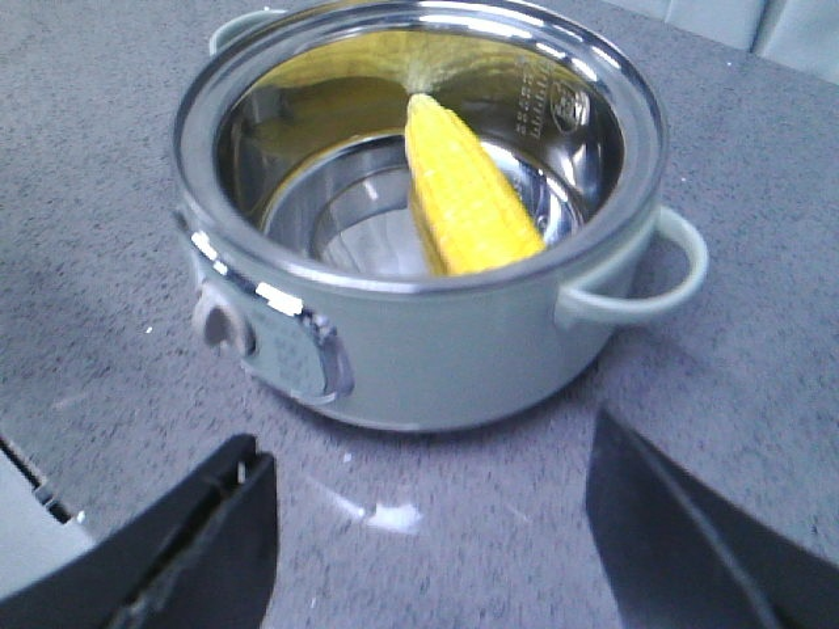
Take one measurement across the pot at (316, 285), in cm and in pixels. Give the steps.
Real size ≈ 21.3 cm
Opposite edges: (185, 248), (660, 174)
Size in pixels = √((660 − 185)² + (248 − 174)²) = 481 px
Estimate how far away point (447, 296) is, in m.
0.24
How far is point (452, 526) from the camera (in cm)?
32.5
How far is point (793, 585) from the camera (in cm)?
6.6
